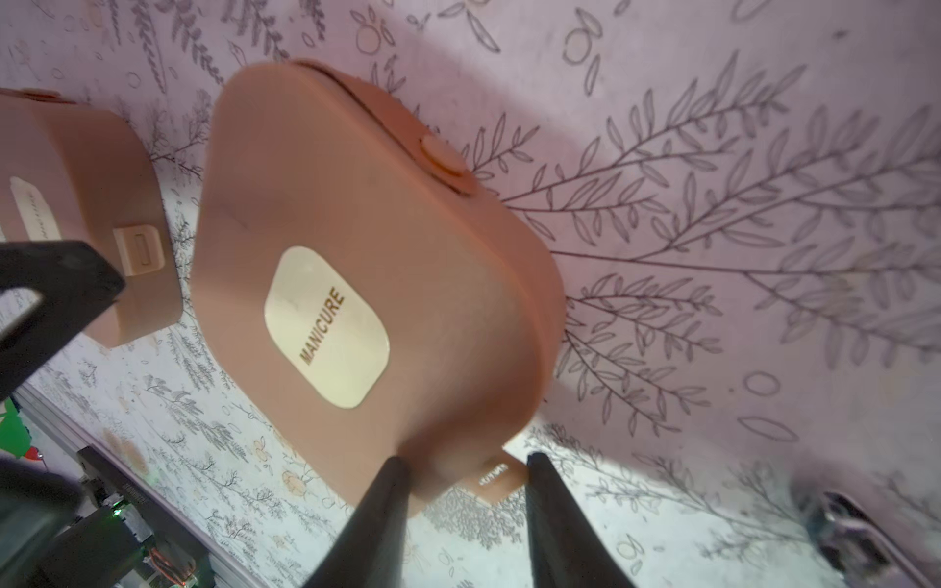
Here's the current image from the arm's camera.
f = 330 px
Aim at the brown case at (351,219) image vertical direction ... up
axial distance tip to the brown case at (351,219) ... 14 mm
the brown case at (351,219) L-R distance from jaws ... left: 28 mm
